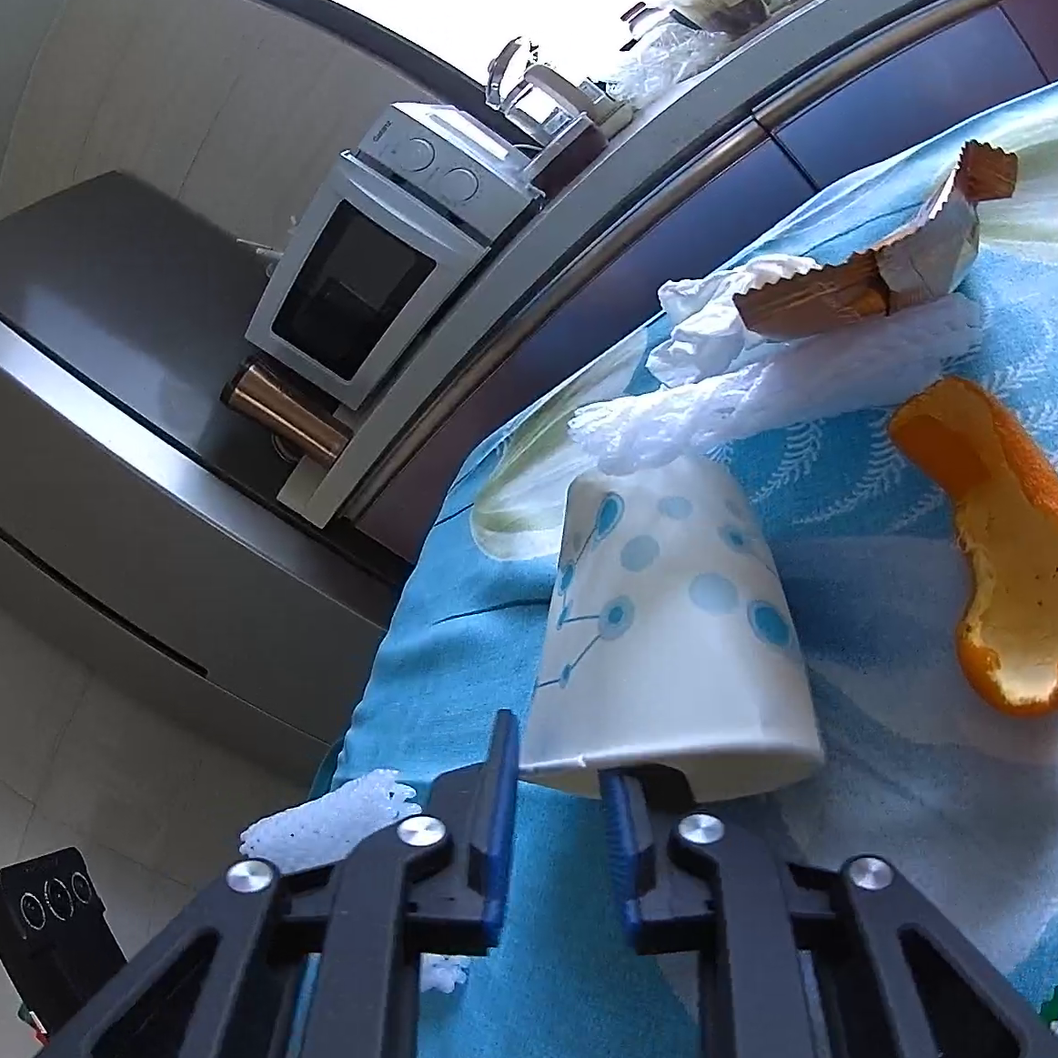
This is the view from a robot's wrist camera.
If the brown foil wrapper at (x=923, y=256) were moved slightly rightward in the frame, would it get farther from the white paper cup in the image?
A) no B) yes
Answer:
B
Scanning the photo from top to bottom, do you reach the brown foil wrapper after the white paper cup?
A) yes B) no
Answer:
B
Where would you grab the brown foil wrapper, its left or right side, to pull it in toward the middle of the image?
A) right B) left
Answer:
B
